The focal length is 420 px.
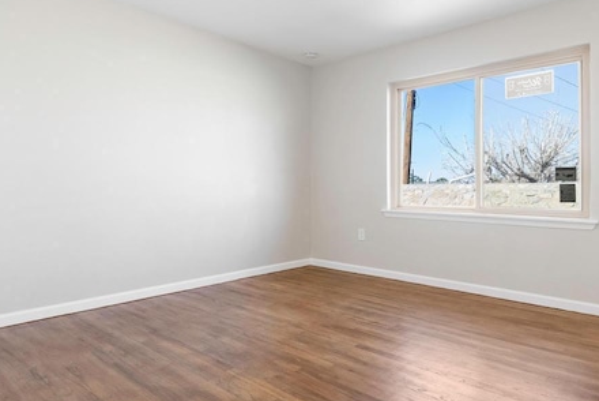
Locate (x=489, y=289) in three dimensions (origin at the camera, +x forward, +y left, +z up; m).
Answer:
(3.70, -1.72, -0.80)

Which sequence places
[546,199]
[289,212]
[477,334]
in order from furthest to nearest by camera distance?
[289,212], [546,199], [477,334]

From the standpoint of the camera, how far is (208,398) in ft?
6.55

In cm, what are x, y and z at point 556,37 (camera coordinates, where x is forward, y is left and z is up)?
(323, -210, 133)

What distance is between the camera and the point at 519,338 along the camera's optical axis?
2631mm

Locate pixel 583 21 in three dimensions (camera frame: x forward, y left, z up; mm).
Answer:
(3084, -2234, 1407)

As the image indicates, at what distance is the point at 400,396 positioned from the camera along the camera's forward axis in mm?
1952

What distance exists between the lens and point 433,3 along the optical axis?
332cm

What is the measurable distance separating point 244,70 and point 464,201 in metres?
2.70

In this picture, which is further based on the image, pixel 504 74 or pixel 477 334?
pixel 504 74

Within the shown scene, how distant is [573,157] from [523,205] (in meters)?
0.57

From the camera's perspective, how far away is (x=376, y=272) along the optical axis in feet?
15.2

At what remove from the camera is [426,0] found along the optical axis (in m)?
3.27

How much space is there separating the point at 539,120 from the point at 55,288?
13.7ft

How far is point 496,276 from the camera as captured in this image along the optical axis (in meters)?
3.67

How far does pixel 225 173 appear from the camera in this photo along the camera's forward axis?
4.43 m

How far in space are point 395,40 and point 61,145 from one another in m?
3.17

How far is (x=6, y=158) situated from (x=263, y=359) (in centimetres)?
230

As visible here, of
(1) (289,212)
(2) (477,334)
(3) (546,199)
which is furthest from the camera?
(1) (289,212)

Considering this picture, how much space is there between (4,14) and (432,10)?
324 cm

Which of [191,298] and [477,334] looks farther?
[191,298]

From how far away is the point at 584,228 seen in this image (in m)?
3.12
